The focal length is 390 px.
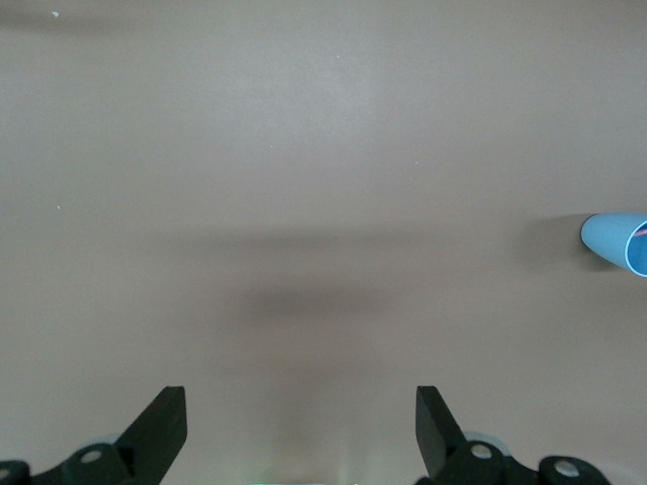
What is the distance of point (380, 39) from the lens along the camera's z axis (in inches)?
19.31

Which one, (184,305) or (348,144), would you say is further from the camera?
(184,305)

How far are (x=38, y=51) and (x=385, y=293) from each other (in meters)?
0.549

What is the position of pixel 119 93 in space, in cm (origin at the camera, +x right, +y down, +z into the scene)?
(-26.4, -19.6, 49.6)

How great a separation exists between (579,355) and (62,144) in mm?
815

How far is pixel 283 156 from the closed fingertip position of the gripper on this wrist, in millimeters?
407

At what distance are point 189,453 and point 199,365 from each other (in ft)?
0.548

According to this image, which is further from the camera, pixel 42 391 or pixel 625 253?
pixel 42 391

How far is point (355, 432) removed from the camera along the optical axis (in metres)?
0.640

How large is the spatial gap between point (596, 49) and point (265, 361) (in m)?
0.626

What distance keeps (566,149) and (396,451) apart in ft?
1.759

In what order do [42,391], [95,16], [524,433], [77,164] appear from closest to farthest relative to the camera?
[95,16] → [77,164] → [42,391] → [524,433]

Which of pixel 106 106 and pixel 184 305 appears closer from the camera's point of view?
pixel 106 106

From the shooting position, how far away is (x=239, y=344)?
58.9cm

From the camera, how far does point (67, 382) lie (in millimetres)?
598

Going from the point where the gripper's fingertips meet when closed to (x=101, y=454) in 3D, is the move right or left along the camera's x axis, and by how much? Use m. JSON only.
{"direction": "left", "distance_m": 0.051}

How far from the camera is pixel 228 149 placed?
1.703 feet

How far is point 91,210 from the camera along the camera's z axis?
1.748 ft

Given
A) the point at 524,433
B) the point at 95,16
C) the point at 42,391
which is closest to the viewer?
the point at 95,16

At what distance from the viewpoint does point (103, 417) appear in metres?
0.617

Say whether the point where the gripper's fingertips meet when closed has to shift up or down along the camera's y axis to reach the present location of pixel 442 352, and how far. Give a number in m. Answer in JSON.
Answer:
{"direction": "down", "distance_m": 0.101}

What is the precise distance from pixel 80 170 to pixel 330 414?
1.682ft

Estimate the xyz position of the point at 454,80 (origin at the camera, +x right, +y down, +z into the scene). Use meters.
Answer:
(0.166, -0.217, 0.507)

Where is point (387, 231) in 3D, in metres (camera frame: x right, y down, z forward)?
(0.086, -0.021, 0.556)

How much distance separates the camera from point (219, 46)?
0.486 meters

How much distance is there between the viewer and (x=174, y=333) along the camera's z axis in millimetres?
582

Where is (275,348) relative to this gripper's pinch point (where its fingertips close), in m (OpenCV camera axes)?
(-0.067, 0.091, 0.430)
